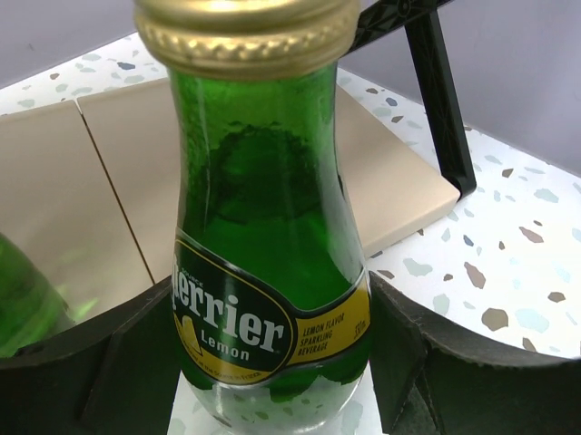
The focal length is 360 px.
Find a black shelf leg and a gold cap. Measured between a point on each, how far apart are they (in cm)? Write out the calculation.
Black shelf leg: at (424, 31), depth ≈ 27.2 cm
Gold cap: at (227, 40), depth ≈ 5.4 cm
Gap in the image plane ≈ 16.2 cm
Depth gap = 27.2 − 5.4 = 21.8 cm
Total distance = √(gap in the image plane² + depth gap²) = √(16.2² + 21.8²) = 27.2 cm
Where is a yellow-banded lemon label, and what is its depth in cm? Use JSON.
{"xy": [241, 331], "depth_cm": 8.7}
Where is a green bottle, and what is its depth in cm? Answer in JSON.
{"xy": [270, 294], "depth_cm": 8.4}
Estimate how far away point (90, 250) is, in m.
0.221
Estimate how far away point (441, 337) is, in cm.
8.0
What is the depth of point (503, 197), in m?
0.319
